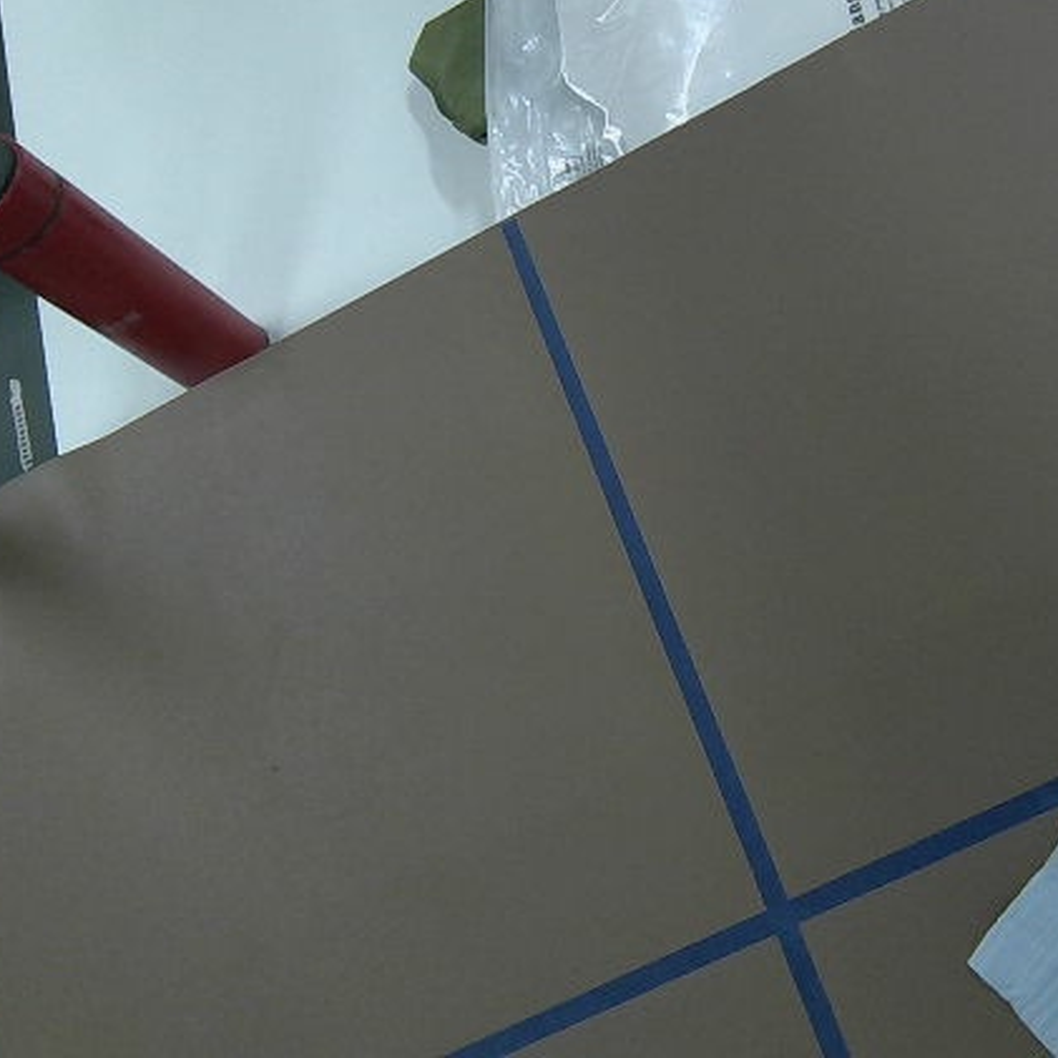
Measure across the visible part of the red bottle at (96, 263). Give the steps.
Physical size ≈ 6.0 cm
Edges: (64, 310), (124, 226)
Size in pixels = sqrt((124 - 64)^2 + (310 - 226)^2) = 103 px
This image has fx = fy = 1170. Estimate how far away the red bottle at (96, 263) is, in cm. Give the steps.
Depth = focal length * physical size / size in pixels = 1170 * 6.0 / 103 = 68.2 cm
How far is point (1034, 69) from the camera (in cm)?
60.1
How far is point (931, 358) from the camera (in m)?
0.559
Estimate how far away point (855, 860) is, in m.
0.485
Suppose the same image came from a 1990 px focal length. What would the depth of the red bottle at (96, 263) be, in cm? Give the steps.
Depth = focal length * physical size / size in pixels = 1990 * 6.0 / 103 = 115.9 cm
